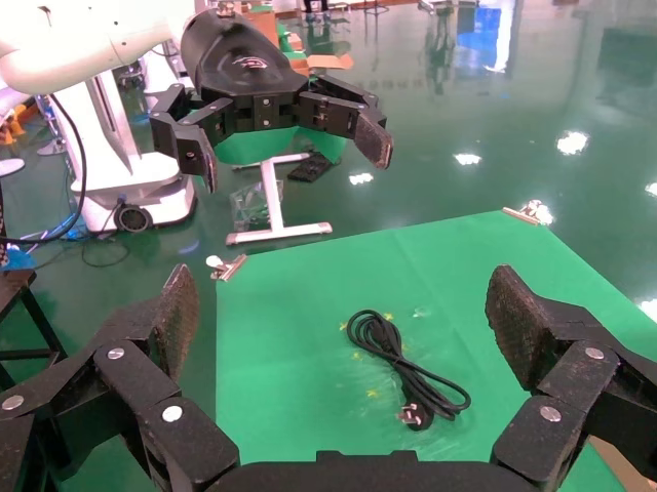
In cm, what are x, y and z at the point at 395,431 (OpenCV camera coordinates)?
(7.4, 20.6, 49.6)

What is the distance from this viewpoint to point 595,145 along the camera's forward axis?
2547 mm

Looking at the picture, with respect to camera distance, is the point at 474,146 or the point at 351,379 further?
the point at 474,146

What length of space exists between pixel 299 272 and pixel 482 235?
33.3 cm

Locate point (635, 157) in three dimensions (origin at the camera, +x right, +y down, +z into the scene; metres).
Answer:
(1.610, -0.466, 2.398)

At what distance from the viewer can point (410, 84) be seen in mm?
3669

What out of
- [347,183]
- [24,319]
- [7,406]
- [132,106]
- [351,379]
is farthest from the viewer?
[132,106]

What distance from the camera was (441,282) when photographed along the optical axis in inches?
27.81

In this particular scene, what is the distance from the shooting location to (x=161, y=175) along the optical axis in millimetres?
2234

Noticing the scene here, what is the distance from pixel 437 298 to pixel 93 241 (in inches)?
87.43

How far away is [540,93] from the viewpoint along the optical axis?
128.40 inches

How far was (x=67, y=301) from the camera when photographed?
1.96 metres

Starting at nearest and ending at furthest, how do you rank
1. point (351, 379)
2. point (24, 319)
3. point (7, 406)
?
point (7, 406) → point (351, 379) → point (24, 319)

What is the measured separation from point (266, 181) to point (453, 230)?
1.39 metres

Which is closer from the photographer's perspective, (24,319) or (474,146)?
(24,319)

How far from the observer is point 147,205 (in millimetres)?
2325

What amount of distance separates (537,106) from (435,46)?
5.145 feet

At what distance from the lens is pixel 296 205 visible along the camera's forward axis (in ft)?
7.86

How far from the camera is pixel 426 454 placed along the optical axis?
471 millimetres

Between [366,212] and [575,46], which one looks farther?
[575,46]

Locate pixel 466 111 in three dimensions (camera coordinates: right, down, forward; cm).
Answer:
(94.6, -92.9, 312.1)

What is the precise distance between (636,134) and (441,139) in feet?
3.52

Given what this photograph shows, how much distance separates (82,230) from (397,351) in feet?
7.74
